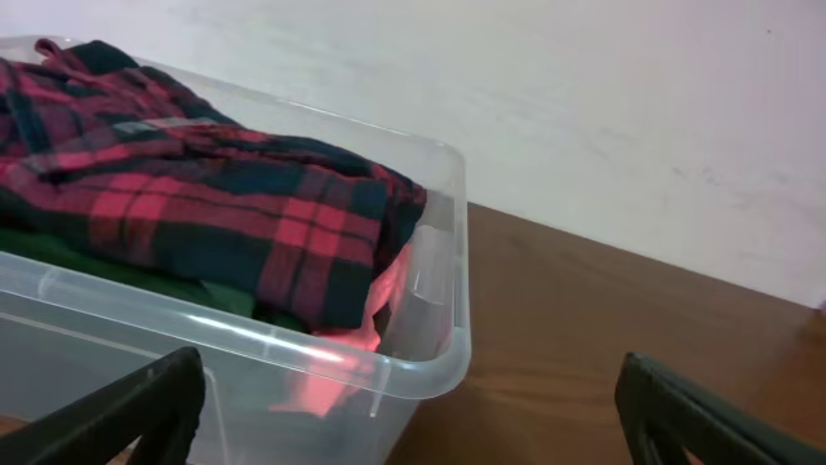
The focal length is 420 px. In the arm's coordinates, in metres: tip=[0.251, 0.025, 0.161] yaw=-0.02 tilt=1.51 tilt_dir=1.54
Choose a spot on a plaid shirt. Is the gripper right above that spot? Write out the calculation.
Plaid shirt: pixel (194, 206)
Where the gripper would land: below the image
Offset right in the image ≈ -0.097 m
Offset up in the image ≈ 0.108 m
Image right, in the arm's axes = (cos(yaw), sin(yaw)) = (cos(-0.02), sin(-0.02)) = (1.000, -0.020)
Image up, in the arm's axes = (-sin(yaw), cos(yaw)) = (0.020, 1.000)
Move = offset right * image right + offset up * image up = -0.097 * (1.000, -0.020) + 0.108 * (0.020, 1.000) = (-0.095, 0.110) m
New position = tip + move = (0.251, 0.025) + (-0.095, 0.110) = (0.156, 0.135) m
Length of the move = sqrt((-0.095)^2 + 0.110^2) = 0.145 m
Lined up (within 0.02 m)? 0.145 >= 0.02, so no
